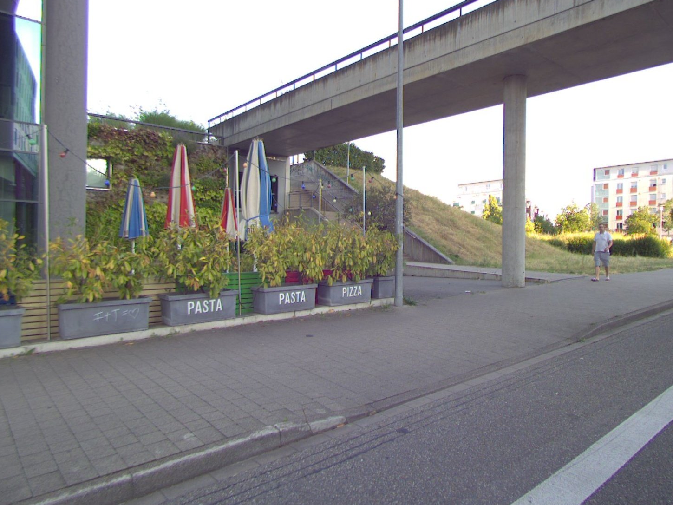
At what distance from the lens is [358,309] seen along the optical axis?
8335 millimetres

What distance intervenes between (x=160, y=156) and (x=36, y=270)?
15286mm

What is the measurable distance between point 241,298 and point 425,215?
19.7m

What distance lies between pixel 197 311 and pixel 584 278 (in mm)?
12111

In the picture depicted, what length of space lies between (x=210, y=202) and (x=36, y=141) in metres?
15.6

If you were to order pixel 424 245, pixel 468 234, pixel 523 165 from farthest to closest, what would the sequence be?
pixel 468 234
pixel 424 245
pixel 523 165

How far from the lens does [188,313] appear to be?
6552mm

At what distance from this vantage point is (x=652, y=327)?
7317mm

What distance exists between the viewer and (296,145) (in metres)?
21.9

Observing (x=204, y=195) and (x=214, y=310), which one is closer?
(x=214, y=310)

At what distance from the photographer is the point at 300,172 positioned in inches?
1124

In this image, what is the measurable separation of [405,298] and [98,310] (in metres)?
5.56

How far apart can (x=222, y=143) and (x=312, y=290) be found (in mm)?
16168

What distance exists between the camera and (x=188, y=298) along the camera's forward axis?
6.54m

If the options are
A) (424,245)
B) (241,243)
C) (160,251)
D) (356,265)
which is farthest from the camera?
(424,245)

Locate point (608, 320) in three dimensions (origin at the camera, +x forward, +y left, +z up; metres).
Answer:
(7.32, -4.39, -1.06)

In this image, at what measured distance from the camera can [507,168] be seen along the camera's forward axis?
40.2 ft

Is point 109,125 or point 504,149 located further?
point 109,125

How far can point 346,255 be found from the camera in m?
8.22

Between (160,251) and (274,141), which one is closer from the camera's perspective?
(160,251)

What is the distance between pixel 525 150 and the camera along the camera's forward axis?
1209cm

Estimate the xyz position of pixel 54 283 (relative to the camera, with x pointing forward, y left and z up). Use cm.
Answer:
(599, 356, -37)

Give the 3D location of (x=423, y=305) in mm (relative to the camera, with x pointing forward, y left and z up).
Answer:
(8830, -1684, -978)
